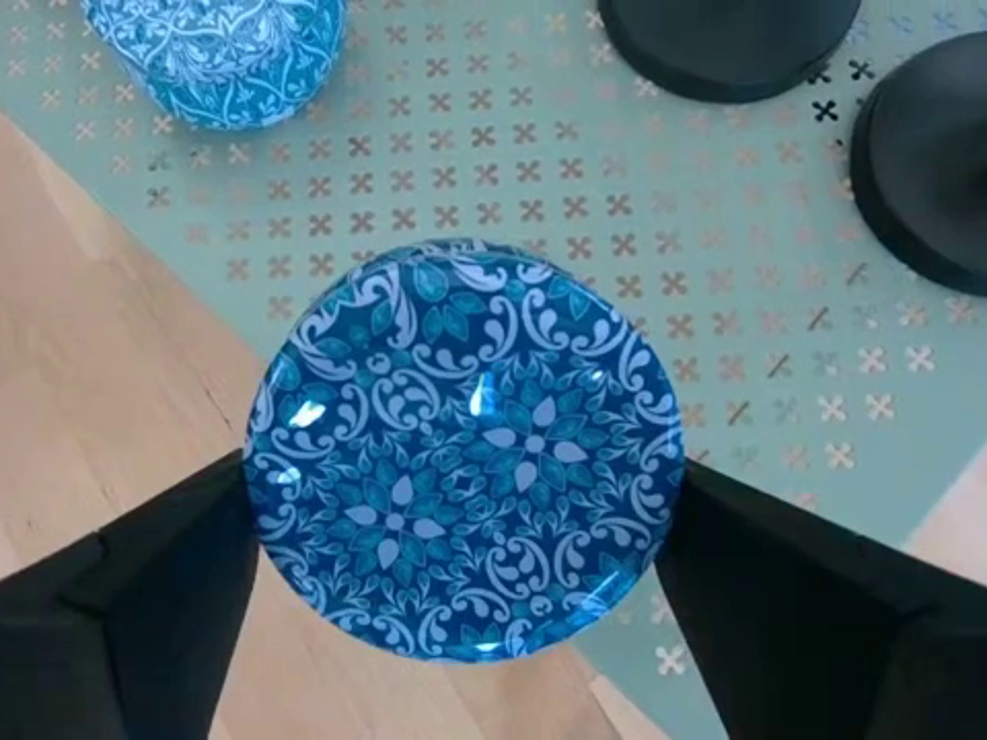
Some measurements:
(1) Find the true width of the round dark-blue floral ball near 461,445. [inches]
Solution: approximately 2in
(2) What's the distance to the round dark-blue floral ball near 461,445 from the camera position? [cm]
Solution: approximately 9cm
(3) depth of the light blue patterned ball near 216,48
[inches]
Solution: approximately 6in
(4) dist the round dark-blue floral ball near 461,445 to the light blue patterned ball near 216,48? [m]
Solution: approximately 0.12m
